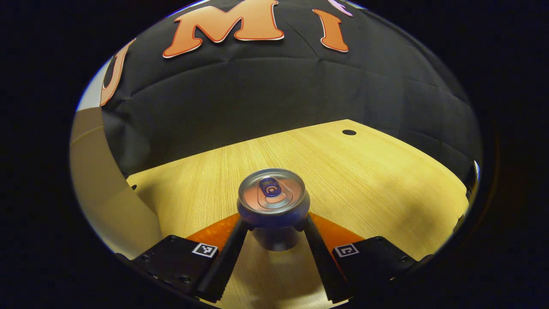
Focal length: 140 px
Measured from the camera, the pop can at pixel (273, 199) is 10.6 centimetres away.
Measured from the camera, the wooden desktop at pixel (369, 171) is 26.8 centimetres away.
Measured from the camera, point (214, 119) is 40.7 centimetres away.
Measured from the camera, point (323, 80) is 43.7 centimetres away.
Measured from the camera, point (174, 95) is 30.2 centimetres away.
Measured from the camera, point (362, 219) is 17.3 centimetres away.
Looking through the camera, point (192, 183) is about 32.1 centimetres away.
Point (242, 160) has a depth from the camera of 39.4 centimetres.
